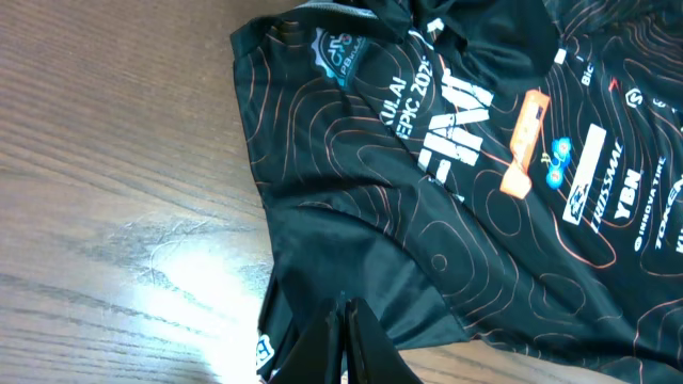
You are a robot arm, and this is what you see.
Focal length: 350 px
What distance separates the spot at x=594, y=26 from the camera? I need it in cm. 32.0 centimetres
Which of these two is further from the camera: the spot at x=181, y=315, the spot at x=403, y=337? the spot at x=403, y=337
Find the distance between the jersey located at x=427, y=213 and the camera. I need it in cm. 28.7 centimetres
Tell me the distance between the spot at x=594, y=26 and the jersey located at x=427, y=213. I need it in cm. 24.1 centimetres
How far is the spot at x=538, y=81 from me, looking through this camera? I need it in cm. 30.9 centimetres
